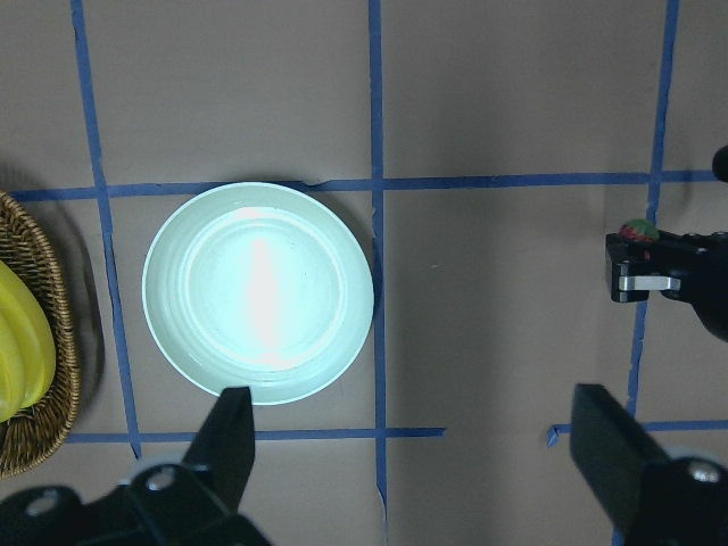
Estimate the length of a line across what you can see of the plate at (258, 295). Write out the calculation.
Actual size ≈ 19.8 cm
Opposite edges: (144, 266), (371, 318)
Size in the image = sqrt((371 - 144)^2 + (318 - 266)^2) = 233 px
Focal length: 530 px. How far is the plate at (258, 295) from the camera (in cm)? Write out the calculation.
Distance = focal length * actual size / size in the image = 530 * 19.8 / 233 = 45.0 cm
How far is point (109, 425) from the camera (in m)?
0.509
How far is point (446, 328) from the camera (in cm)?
48.5
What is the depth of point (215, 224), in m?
0.452
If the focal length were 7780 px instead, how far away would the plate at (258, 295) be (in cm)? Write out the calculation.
Distance = focal length * actual size / size in the image = 7780 * 19.8 / 233 = 661.1 cm
